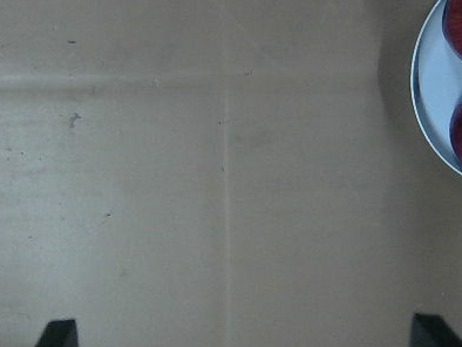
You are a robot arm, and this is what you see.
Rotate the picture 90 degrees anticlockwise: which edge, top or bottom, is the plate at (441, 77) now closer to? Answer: top
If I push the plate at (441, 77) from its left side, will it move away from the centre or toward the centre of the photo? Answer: away from the centre
